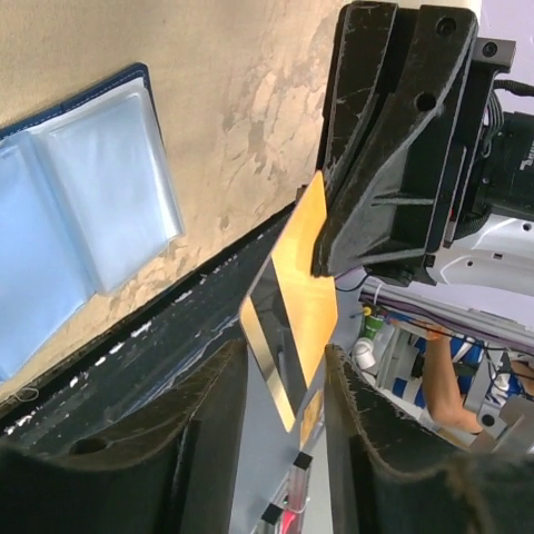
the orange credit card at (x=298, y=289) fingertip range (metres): 0.02
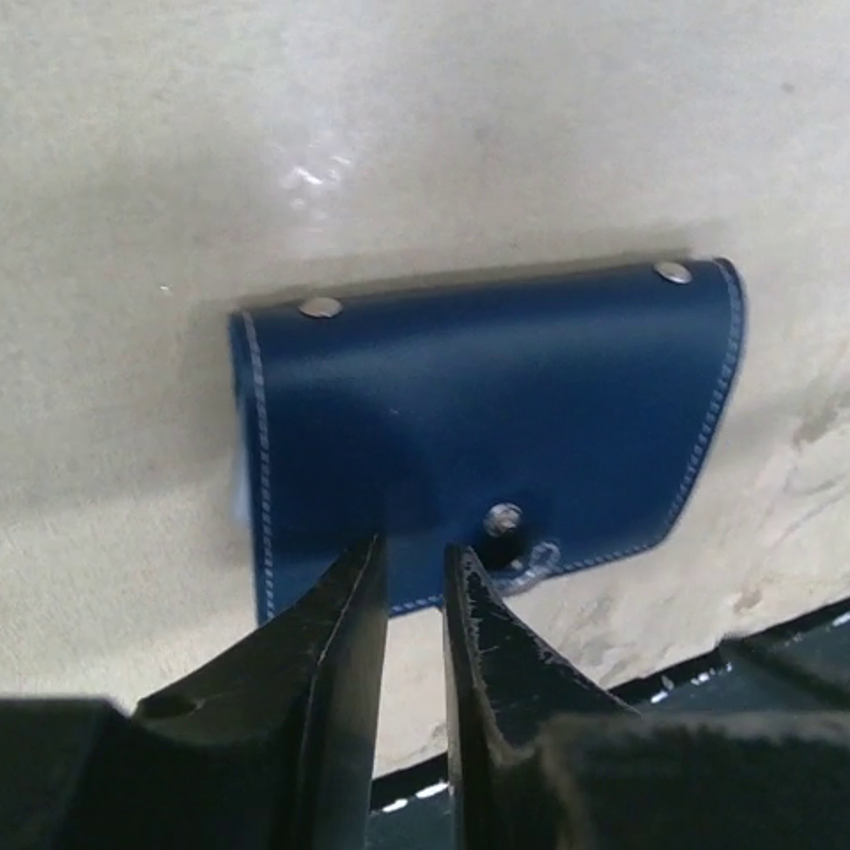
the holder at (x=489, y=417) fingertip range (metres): 0.03
